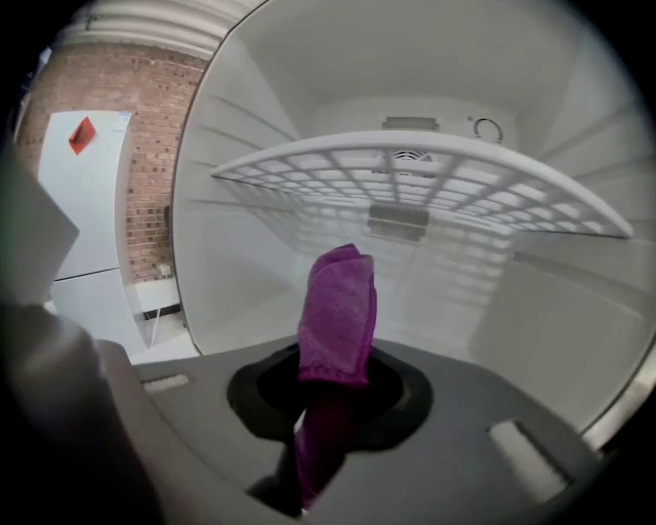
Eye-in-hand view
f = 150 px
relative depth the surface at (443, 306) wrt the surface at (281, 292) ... -3 inches
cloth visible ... true
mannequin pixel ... mannequin not found
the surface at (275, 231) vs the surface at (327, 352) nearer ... the surface at (327, 352)
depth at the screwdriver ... not visible
